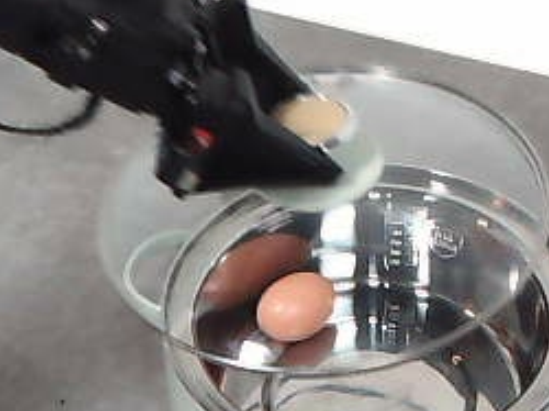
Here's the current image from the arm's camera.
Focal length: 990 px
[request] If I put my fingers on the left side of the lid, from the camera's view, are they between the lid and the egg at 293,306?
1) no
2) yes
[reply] 2) yes
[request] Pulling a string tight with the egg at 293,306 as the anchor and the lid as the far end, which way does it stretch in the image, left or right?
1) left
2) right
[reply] 2) right
